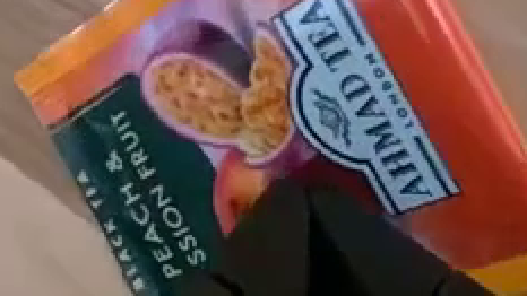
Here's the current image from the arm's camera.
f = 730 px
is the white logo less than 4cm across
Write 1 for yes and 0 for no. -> 1
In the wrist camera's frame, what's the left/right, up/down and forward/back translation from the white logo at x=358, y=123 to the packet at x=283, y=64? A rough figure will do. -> Left by 1cm, then up by 1cm, then forward by 0cm
